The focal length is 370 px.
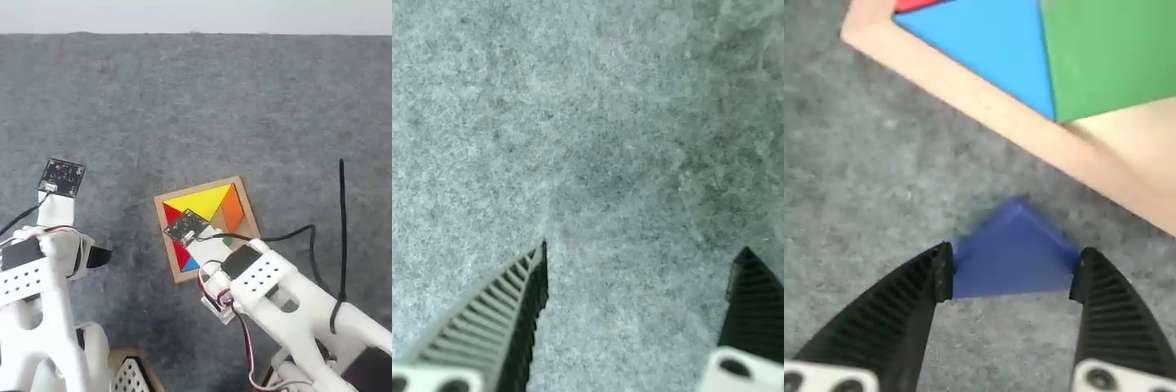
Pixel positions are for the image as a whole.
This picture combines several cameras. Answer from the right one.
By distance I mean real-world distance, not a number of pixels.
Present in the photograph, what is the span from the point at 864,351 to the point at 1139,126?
3.58 inches

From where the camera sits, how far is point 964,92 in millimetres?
98

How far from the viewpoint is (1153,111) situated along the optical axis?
0.334 ft

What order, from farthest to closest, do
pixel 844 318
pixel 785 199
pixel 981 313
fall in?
pixel 981 313 > pixel 785 199 > pixel 844 318

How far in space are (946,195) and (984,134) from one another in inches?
0.94

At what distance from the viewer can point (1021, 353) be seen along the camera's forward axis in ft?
0.493

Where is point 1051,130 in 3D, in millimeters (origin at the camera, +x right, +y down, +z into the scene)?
(20, -18, 102)

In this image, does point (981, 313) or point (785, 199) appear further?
point (981, 313)

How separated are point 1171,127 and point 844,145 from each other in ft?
0.310

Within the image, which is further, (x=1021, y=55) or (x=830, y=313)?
(x=830, y=313)

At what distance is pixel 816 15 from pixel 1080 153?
8.0cm

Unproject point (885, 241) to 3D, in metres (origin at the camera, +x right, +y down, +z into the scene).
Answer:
(-0.033, 0.016, 0.127)

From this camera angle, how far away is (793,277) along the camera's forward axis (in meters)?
0.136

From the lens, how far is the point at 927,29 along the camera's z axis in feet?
0.302

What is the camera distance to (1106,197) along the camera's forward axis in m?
0.119

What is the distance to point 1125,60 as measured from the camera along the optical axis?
9.4 cm

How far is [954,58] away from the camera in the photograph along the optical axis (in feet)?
0.312
